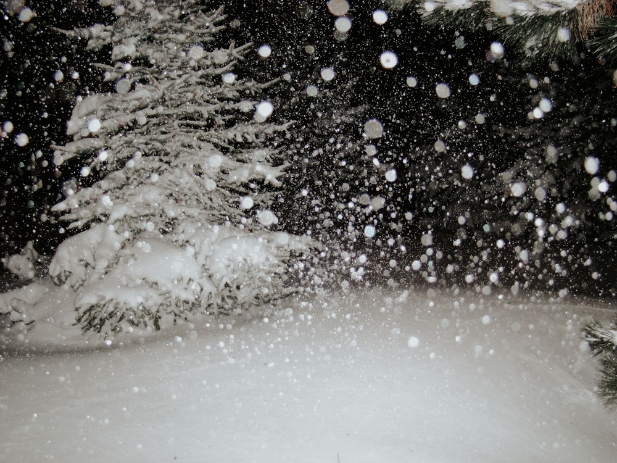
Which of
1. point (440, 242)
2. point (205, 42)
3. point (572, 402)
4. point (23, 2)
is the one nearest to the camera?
point (572, 402)

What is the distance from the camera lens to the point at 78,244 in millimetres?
4344

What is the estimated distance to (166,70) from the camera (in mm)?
4531

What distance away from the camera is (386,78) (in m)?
10.6

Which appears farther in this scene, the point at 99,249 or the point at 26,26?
the point at 26,26

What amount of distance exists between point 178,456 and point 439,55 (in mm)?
11324

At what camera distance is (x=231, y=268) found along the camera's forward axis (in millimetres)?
4340

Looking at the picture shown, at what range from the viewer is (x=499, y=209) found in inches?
341

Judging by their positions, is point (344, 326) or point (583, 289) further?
point (583, 289)

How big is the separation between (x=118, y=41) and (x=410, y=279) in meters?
7.53

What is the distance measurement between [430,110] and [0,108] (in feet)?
35.4

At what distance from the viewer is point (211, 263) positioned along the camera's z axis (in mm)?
4293

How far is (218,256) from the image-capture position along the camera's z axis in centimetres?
427

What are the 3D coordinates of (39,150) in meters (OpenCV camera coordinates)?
(-6.64, -2.00, 8.55)

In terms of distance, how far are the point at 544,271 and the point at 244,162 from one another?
29.6 feet

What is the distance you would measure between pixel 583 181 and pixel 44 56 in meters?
12.7

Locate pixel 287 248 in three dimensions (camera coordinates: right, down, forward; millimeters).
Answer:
(-279, 229, 4680)

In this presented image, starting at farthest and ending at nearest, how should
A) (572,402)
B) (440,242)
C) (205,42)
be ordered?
(440,242), (205,42), (572,402)

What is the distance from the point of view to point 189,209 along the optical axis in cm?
458

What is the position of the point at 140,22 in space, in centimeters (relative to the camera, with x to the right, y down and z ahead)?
(-215, -267, 443)

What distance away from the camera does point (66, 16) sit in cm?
814

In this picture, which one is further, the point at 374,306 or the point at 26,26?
the point at 26,26

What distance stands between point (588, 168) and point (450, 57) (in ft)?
16.1
